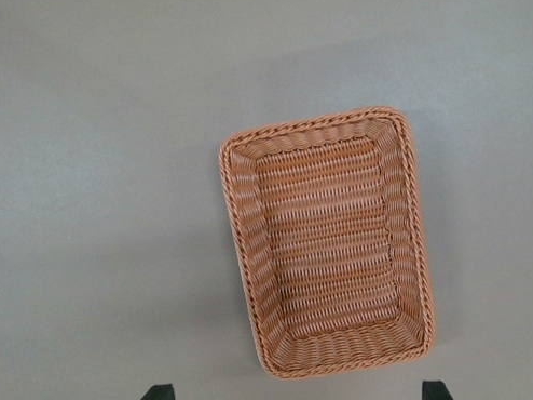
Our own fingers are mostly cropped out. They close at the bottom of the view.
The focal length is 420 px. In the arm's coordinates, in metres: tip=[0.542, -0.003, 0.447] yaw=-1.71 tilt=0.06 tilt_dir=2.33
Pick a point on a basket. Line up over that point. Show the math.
Basket: pixel (325, 241)
Going straight down, the gripper lands at: (329, 227)
Offset right in the image ≈ -0.006 m
Offset up in the image ≈ -0.020 m
Image right, in the arm's axes = (cos(yaw), sin(yaw)) = (cos(-1.71), sin(-1.71)) = (-0.139, -0.990)
Image up, in the arm's axes = (-sin(yaw), cos(yaw)) = (0.990, -0.139)
Move = offset right · image right + offset up · image up = -0.006 · (-0.139, -0.990) + (-0.020) · (0.990, -0.139) = (-0.019, 0.009) m
Goal = tip + move = (0.542, -0.003) + (-0.019, 0.009) = (0.523, 0.006) m
Length of the move = √((-0.019)² + 0.009²) = 0.021 m
Already lined up (within 0.02 m)? 0.021 ≥ 0.02, so no
